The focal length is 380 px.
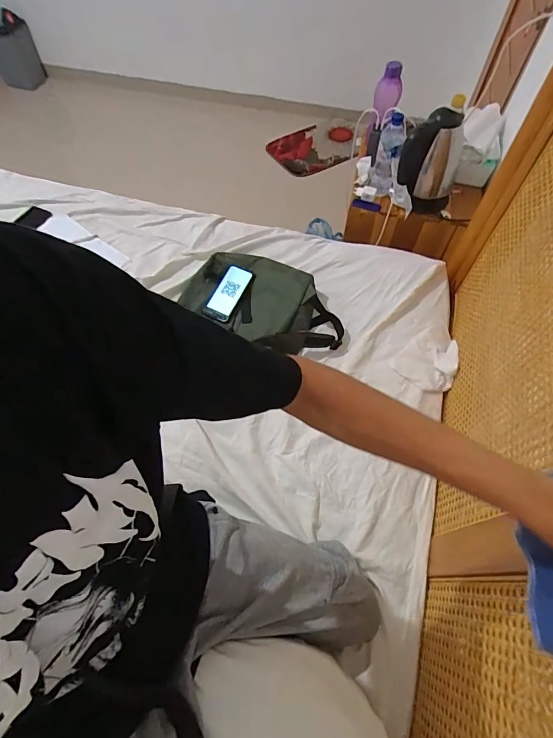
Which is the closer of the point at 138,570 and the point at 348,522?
the point at 138,570

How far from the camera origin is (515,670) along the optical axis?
39.9 cm

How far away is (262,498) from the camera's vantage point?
2.558ft

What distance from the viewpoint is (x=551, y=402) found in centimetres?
46.8

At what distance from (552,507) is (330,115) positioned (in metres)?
2.60

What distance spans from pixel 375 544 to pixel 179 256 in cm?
89.9

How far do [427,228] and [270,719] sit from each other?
118.6 centimetres

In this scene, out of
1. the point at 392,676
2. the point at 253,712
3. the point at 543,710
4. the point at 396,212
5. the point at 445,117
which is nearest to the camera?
the point at 543,710

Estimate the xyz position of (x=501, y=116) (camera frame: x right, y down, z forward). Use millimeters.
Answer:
(695, -779, 1167)

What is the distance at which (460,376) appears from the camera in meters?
0.84

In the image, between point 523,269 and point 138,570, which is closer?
point 138,570

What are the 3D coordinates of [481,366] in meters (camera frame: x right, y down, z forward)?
(0.405, -0.005, 0.750)

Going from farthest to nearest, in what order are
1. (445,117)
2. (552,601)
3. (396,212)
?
(396,212) → (445,117) → (552,601)

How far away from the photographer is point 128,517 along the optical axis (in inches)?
13.49

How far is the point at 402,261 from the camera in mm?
1054

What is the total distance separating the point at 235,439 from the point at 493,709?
575mm

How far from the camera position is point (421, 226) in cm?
114.4

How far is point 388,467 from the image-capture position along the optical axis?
0.79 m

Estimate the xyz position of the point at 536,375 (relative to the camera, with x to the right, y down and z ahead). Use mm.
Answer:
(357, 9, 519)

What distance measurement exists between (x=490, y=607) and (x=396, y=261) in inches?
33.06

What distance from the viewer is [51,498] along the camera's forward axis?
0.35 metres

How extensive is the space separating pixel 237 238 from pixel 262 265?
16.3 centimetres

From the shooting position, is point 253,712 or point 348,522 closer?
point 253,712
